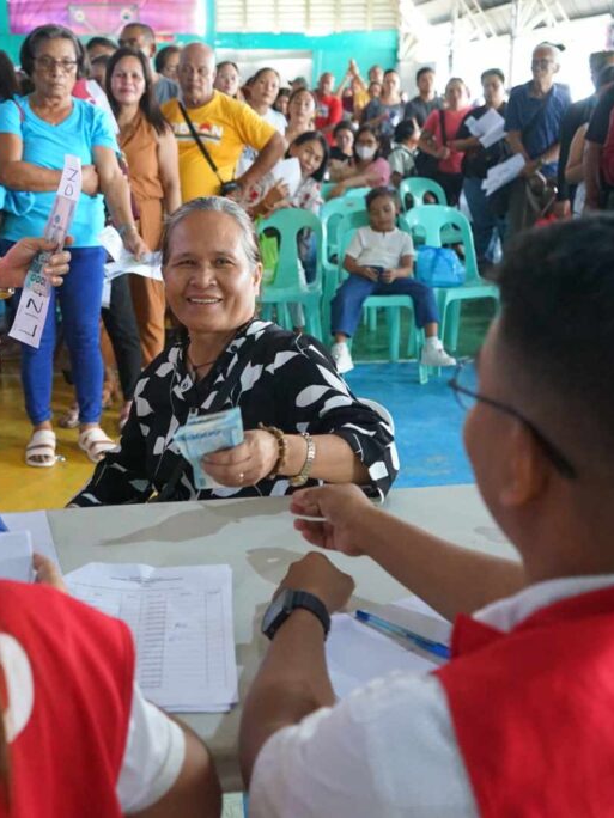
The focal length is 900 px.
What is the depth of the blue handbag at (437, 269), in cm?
541.0
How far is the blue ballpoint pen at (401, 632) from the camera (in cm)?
114.3
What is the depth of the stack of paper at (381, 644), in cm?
111.5
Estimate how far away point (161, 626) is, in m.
1.192
